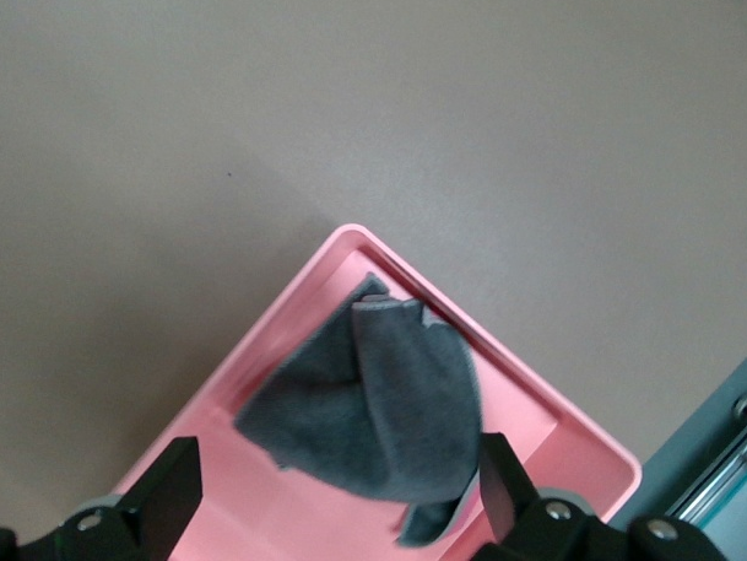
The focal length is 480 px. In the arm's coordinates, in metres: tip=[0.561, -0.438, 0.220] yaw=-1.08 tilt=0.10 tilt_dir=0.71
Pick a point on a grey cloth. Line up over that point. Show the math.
Grey cloth: pixel (368, 410)
Where the gripper would land: (362, 341)
Gap right in the picture ~ 0.004 m
Gap up in the picture ~ -0.054 m
Picture right, in the arm's axes = (cos(yaw), sin(yaw)) = (cos(-1.08), sin(-1.08)) = (0.471, -0.882)
Picture up, in the arm's axes = (-sin(yaw), cos(yaw)) = (0.882, 0.471)
Move = gap right * picture right + gap up * picture up = 0.004 * (0.471, -0.882) + (-0.054) * (0.882, 0.471) = (-0.046, -0.029) m
Goal = tip + move = (0.561, -0.438) + (-0.046, -0.029) = (0.515, -0.467) m
Length of the move = sqrt((-0.046)**2 + (-0.029)**2) = 0.054 m
Already lined up (within 0.02 m)? 0.054 >= 0.02, so no
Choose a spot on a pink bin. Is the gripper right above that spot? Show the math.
Pink bin: pixel (260, 512)
Where the gripper would land: (362, 341)
Gap right in the picture ~ -0.087 m
Gap up in the picture ~ -0.146 m
Picture right, in the arm's axes = (cos(yaw), sin(yaw)) = (cos(-1.08), sin(-1.08)) = (0.471, -0.882)
Picture up, in the arm's axes = (-sin(yaw), cos(yaw)) = (0.882, 0.471)
Move = gap right * picture right + gap up * picture up = -0.087 * (0.471, -0.882) + (-0.146) * (0.882, 0.471) = (-0.170, 0.008) m
Goal = tip + move = (0.561, -0.438) + (-0.170, 0.008) = (0.391, -0.430) m
Length of the move = sqrt((-0.170)**2 + 0.008**2) = 0.170 m
Lined up (within 0.02 m)? 0.170 >= 0.02, so no
